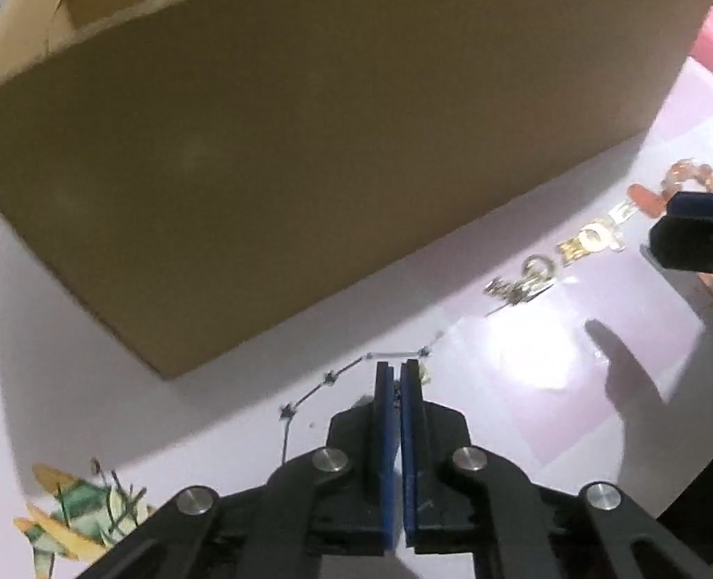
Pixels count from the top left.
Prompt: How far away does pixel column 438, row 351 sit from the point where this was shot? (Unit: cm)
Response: 14.0

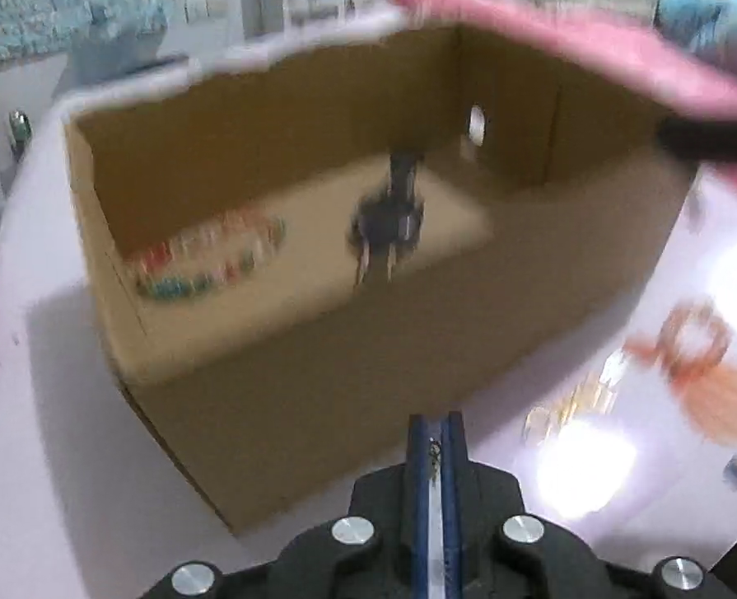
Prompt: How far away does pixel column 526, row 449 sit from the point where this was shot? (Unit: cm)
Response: 21.2

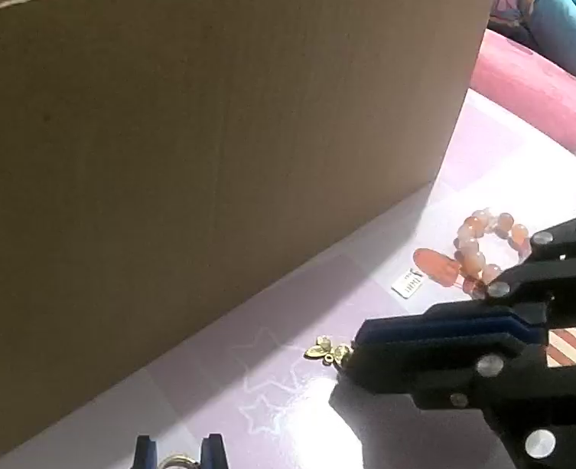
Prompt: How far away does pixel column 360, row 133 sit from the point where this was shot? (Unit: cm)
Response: 15.6

